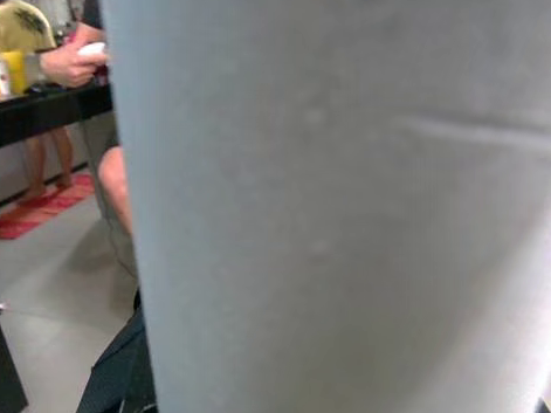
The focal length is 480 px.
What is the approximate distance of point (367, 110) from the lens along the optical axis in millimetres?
43

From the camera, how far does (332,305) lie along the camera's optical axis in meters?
0.050

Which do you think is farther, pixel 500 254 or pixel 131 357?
pixel 131 357

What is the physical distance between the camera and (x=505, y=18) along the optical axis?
42 mm

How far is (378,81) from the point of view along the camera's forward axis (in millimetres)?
43

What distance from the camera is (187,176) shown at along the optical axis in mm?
49

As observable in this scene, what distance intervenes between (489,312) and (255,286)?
0.083 ft

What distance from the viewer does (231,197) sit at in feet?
0.157

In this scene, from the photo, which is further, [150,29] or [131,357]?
[131,357]

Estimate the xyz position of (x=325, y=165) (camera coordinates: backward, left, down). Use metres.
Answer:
(-0.045, -0.005, -0.004)

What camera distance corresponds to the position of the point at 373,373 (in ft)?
0.174

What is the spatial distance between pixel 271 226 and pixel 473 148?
20 mm

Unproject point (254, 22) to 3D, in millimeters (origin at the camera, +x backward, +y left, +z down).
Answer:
(-43, 2, -16)

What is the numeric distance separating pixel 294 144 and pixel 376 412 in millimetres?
33

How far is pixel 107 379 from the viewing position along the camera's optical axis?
0.069m

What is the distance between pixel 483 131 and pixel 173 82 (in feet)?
0.097

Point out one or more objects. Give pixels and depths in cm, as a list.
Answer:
- leg [339,215]: 4.6 cm
